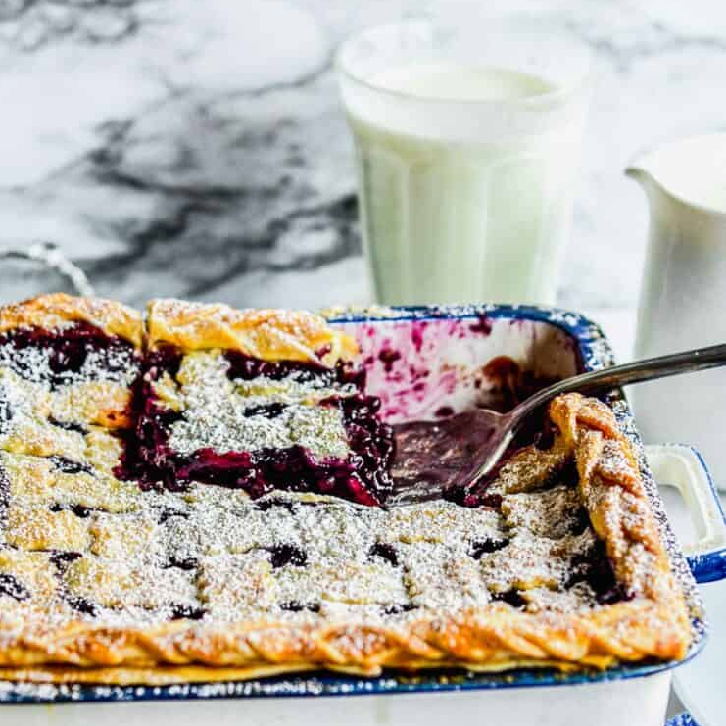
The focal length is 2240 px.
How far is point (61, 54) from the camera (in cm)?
86.3
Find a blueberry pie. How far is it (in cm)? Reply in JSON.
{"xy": [247, 512], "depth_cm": 69.1}
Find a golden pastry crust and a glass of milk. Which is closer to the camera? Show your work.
Golden pastry crust: at (256, 625), depth ≈ 61.4 cm
Glass of milk: at (461, 166), depth ≈ 81.0 cm
Compare the depths: 61.4 < 81.0
Closer: golden pastry crust
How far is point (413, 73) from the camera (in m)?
0.841
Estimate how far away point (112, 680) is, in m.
0.607
